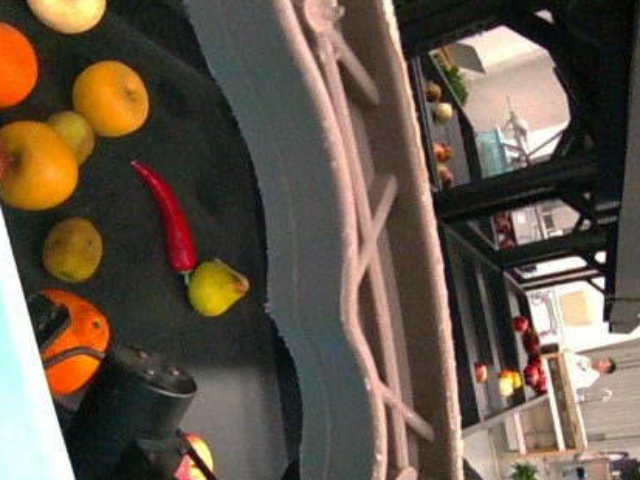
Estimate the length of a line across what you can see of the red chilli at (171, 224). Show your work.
Real size ≈ 13.6 cm
Edge pixels: (150, 169), (190, 272)
Apparent size = √((190 - 150)² + (272 - 169)²) = 110 px
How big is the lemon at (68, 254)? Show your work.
Real size ≈ 6.2 cm
Edge pixels: (50, 273), (95, 228)
Apparent size = √((95 - 50)² + (273 - 228)²) = 64 px
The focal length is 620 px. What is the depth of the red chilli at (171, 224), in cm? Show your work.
Depth = focal length × real size / apparent size = 620 × 13.6 / 110 = 76.7 cm
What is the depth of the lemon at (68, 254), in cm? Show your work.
Depth = focal length × real size / apparent size = 620 × 6.2 / 64 = 60.1 cm
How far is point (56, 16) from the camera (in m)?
0.65
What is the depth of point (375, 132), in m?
0.07
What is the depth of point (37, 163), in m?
0.55
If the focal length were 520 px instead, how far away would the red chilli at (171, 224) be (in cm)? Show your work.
Depth = focal length × real size / apparent size = 520 × 13.6 / 110 = 64.3 cm
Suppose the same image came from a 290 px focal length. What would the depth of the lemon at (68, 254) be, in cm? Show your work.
Depth = focal length × real size / apparent size = 290 × 6.2 / 64 = 28.1 cm
